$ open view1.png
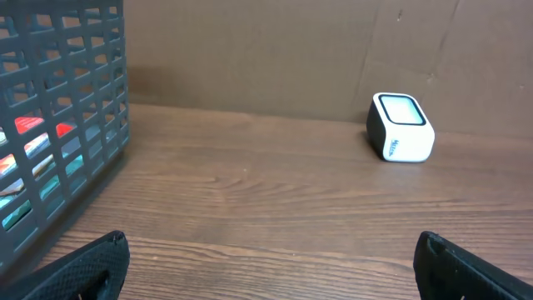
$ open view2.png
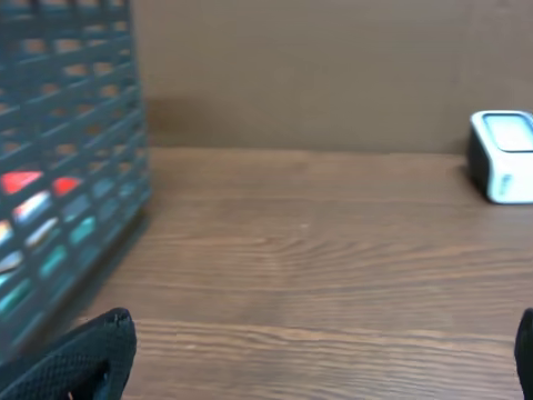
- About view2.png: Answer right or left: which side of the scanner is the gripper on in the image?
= left
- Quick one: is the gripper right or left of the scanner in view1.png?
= left
